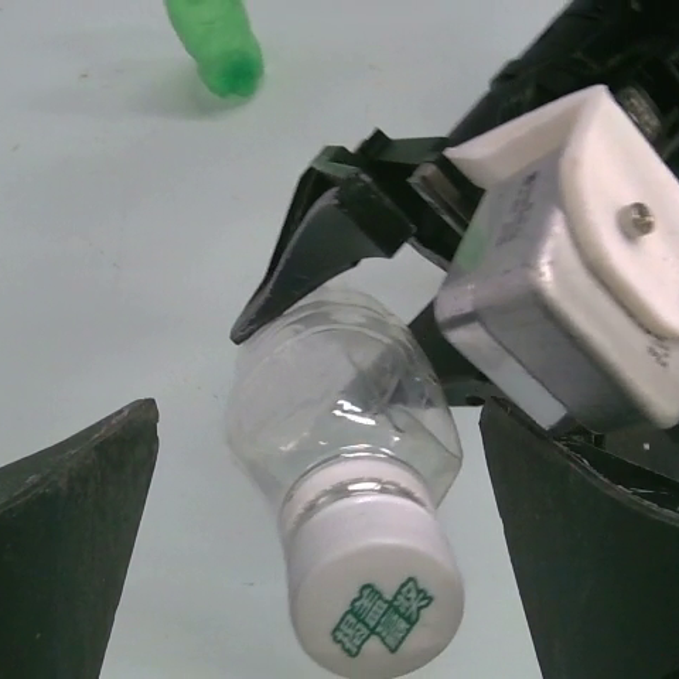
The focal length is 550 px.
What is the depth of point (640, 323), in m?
0.090
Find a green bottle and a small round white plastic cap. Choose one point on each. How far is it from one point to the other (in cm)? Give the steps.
Green bottle: at (215, 34), depth ~ 44.6 cm
Small round white plastic cap: at (375, 583), depth ~ 8.7 cm
Offset in the image plane ~ 30.5 cm
Depth offset = 44.6 - 8.7 = 35.9 cm
Straight-line distance = sqrt(offset in the image plane**2 + depth offset**2) = sqrt(30.5**2 + 35.9**2) = 47.1 cm
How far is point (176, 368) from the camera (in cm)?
48.5
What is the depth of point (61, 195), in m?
0.529
